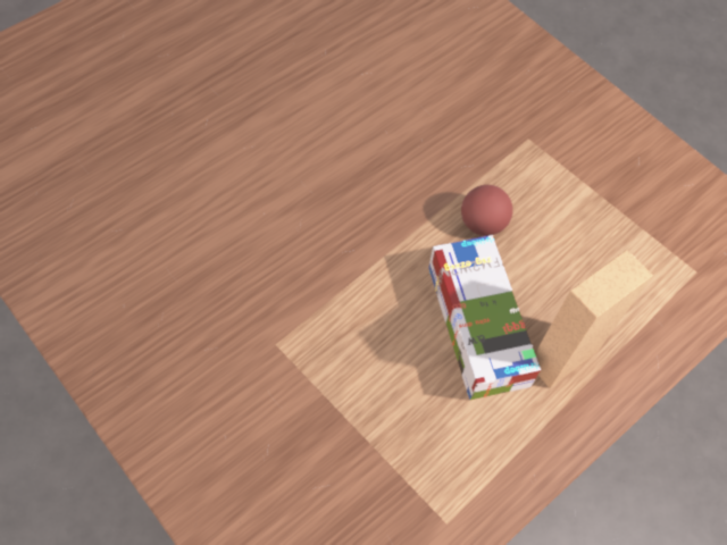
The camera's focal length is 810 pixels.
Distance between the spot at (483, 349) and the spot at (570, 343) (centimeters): 10.6
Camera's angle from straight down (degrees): 28
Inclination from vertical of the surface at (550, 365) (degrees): 0
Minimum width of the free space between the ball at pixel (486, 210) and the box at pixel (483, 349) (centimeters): 1.8
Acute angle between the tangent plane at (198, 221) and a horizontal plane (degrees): 0
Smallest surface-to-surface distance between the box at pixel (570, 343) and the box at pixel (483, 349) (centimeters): 0.7
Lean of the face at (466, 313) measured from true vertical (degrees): 90
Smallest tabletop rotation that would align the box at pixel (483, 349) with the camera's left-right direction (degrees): 77
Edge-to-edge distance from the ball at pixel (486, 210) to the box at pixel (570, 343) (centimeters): 15.3
